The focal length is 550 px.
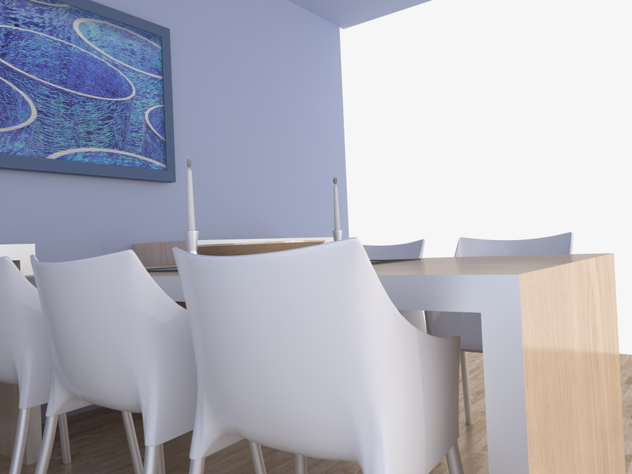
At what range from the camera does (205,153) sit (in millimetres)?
3484

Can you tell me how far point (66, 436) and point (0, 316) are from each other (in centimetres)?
74

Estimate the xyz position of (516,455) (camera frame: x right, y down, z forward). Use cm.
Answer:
(34, 37, 93)

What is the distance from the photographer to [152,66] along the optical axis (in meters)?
3.10

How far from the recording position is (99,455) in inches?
84.4

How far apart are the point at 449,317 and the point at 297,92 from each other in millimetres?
2662

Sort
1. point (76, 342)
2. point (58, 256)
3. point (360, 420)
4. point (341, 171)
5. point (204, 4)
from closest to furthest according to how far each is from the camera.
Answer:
point (360, 420), point (76, 342), point (58, 256), point (204, 4), point (341, 171)

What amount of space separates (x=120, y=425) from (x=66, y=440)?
453mm

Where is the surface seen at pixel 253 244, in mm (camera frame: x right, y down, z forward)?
(-195, 22, 1720)

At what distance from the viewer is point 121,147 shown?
9.57 feet

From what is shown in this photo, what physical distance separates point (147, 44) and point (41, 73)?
0.68 meters

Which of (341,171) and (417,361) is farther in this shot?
(341,171)

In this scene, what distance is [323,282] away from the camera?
2.78 feet

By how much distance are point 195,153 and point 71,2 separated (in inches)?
41.6

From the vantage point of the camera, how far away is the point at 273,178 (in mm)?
4004

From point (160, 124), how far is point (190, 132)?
0.95ft

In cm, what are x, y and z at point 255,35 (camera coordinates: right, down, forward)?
(-43, -144, 392)

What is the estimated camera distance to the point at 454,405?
3.56 feet

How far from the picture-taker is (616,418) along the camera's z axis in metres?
1.63

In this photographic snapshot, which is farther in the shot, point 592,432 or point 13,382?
point 13,382

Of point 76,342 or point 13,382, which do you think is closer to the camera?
point 76,342

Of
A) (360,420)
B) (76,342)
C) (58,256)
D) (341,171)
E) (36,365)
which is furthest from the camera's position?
(341,171)

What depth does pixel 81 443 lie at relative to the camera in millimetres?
2292
